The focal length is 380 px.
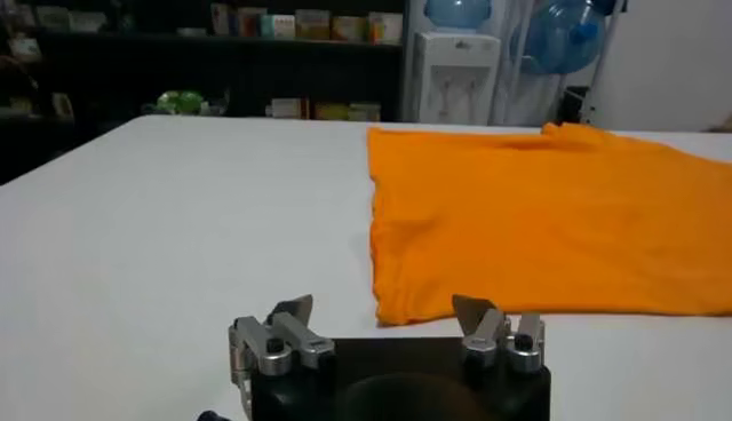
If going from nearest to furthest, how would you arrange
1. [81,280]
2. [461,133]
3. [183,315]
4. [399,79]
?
[183,315], [81,280], [461,133], [399,79]

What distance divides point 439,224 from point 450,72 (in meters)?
1.235

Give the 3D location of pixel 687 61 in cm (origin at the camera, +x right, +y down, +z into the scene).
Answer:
(155.5, -75.0, 180.8)

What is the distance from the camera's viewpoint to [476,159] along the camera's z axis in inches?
22.33

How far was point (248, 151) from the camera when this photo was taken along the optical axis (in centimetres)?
58.0

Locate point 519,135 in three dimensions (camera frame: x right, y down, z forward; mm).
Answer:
(264, -139, 647)

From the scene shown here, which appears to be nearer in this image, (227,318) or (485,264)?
(227,318)

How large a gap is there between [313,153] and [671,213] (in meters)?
0.470

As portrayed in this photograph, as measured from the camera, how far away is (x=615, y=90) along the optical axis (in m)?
1.872

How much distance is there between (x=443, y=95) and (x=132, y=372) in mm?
1484

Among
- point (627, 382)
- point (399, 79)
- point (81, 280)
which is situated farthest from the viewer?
point (399, 79)

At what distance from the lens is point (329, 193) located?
0.467 meters

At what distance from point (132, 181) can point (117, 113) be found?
1590 millimetres

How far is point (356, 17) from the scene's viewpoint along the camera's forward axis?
162.8 centimetres

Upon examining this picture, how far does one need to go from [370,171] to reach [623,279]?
315 millimetres

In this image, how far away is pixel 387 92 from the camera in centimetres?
184.7

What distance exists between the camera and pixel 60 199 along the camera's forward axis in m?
0.435

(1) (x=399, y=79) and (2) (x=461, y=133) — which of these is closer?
(2) (x=461, y=133)

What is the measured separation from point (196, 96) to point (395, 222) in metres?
1.585

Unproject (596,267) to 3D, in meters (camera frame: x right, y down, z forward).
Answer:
(0.213, 0.046, 0.346)

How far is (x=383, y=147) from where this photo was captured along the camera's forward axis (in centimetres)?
58.9

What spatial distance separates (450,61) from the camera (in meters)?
1.441
